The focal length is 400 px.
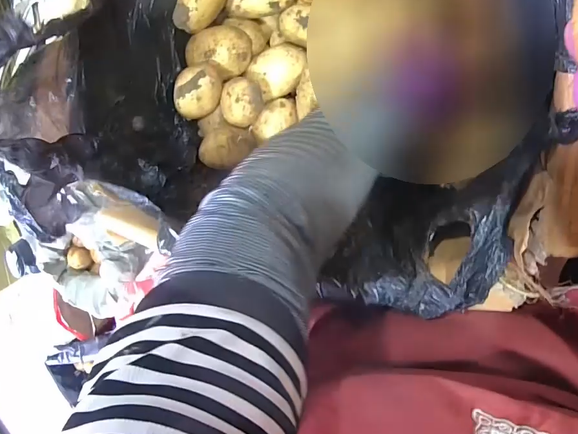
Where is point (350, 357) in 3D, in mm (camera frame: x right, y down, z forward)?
(53, 127, 341)

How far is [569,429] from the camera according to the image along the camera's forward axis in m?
0.15

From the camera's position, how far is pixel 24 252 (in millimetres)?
893

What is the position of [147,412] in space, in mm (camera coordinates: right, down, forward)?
(-60, 73, 135)

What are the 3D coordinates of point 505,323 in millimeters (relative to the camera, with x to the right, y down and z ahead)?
(180, 89, 289)

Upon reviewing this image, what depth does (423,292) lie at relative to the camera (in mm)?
292

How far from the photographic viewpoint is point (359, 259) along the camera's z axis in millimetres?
339

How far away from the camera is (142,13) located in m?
0.45

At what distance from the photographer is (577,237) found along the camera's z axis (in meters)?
0.22

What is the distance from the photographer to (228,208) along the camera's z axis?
0.24 meters

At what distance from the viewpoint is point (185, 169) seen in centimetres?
50.3

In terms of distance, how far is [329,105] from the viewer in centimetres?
51.5
